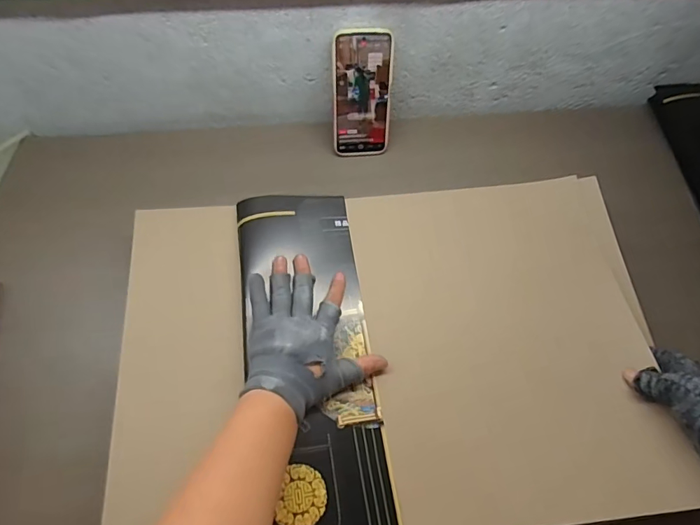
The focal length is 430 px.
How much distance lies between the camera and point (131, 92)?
598 mm

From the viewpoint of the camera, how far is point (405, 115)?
692mm

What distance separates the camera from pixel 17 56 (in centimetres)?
53.2

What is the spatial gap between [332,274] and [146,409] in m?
0.245

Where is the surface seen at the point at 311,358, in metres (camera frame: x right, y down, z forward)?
(-0.039, 0.096, 0.434)

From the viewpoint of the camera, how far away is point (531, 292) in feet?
1.947

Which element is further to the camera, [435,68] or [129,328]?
[435,68]

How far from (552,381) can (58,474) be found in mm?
593

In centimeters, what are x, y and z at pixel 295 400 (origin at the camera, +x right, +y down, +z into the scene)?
(-5.0, 12.7, 40.1)

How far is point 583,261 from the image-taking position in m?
0.542

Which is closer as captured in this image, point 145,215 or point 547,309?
point 145,215

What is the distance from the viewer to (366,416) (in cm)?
45.6

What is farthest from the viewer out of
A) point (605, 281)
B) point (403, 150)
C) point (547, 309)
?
point (403, 150)

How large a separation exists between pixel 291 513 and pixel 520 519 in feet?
1.051

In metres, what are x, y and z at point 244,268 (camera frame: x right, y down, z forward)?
(-0.123, 0.007, 0.505)

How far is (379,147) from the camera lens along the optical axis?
2.125ft

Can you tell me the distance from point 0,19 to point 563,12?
68.0cm

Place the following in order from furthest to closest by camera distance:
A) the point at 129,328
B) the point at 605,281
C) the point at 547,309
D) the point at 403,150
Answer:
1. the point at 403,150
2. the point at 547,309
3. the point at 605,281
4. the point at 129,328

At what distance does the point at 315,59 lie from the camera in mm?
584

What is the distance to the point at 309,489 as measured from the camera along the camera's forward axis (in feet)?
1.354

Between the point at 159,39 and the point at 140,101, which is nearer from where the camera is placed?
the point at 159,39

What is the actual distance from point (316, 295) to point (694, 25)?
64.1cm

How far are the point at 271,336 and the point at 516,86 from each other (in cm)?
53.7
